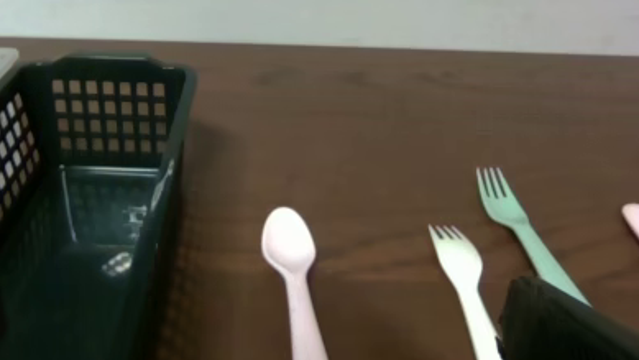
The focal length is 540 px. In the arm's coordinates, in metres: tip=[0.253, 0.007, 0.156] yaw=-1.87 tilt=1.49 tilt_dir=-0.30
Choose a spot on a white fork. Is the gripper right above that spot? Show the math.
White fork: pixel (455, 250)
Where the gripper would land: below the picture
Offset right in the picture ≈ 0.124 m
Offset up in the picture ≈ 0.187 m
Picture right, in the arm's axes = (cos(yaw), sin(yaw)) = (cos(-1.87), sin(-1.87)) = (-0.295, -0.956)
Picture up, in the arm's axes = (-sin(yaw), cos(yaw)) = (0.956, -0.295)
Move = offset right × picture right + offset up × picture up = 0.124 × (-0.295, -0.956) + 0.187 × (0.956, -0.295) = (0.142, -0.174) m
Target = tip + move = (0.253, 0.007) + (0.142, -0.174) = (0.395, -0.167) m
Length of the move = √(0.142² + (-0.174)²) = 0.225 m
Lined up (within 0.02 m)? 0.225 ≥ 0.02, so no
